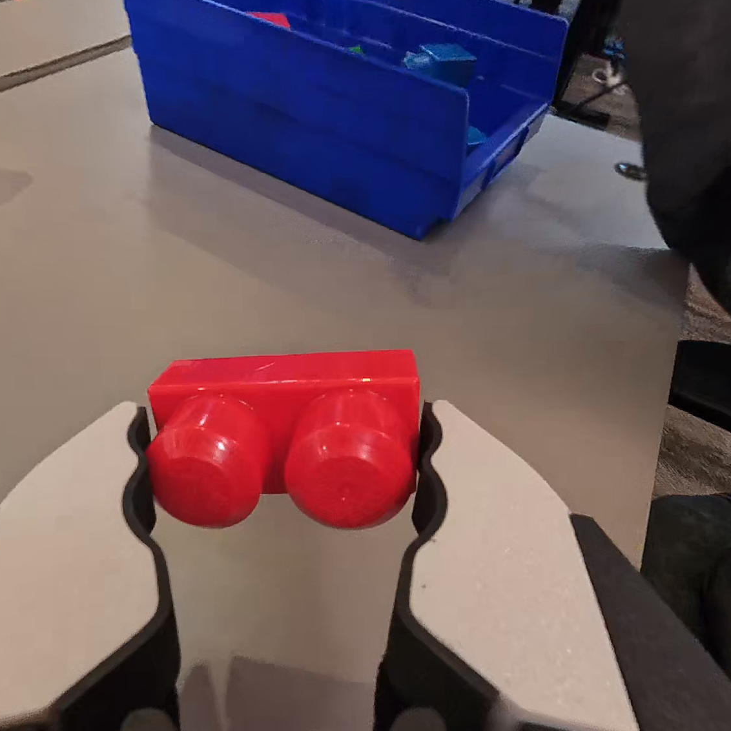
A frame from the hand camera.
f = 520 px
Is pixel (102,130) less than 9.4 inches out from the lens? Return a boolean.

false

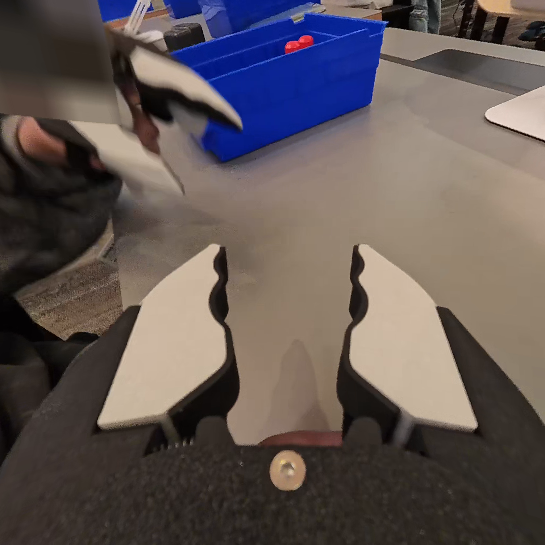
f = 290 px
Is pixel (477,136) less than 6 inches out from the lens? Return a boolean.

false

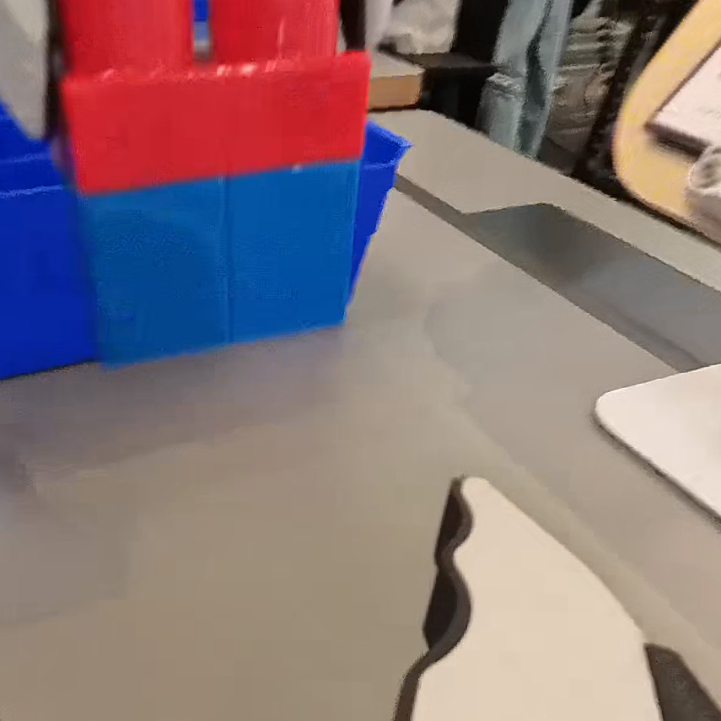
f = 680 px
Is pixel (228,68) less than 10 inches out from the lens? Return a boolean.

true

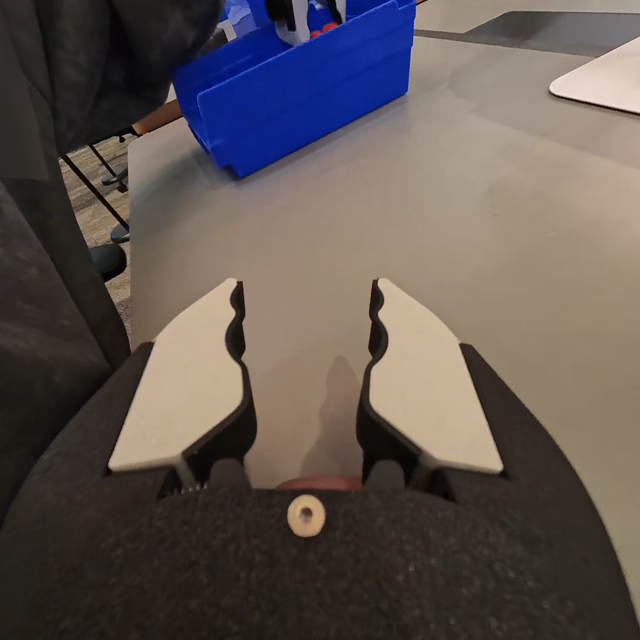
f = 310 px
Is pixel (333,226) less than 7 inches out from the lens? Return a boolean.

false

